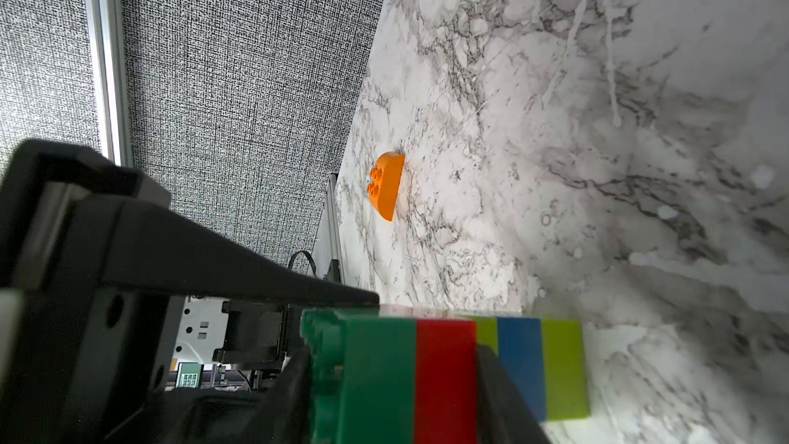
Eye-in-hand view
the depth at the rounded orange brick at (385,187)? Round it.
Approx. 32 cm.
